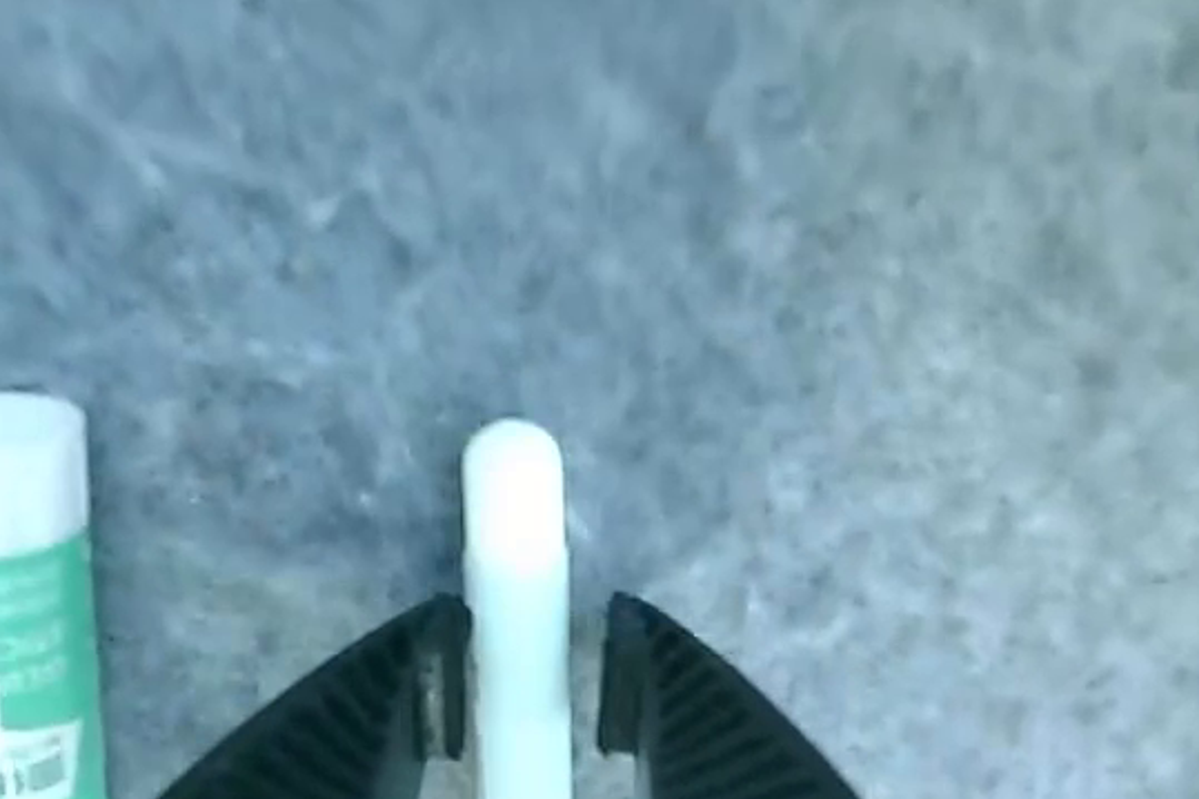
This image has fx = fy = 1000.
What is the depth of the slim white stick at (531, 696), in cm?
11.5
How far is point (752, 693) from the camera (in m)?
0.106
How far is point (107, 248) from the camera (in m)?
0.111
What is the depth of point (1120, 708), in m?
0.129
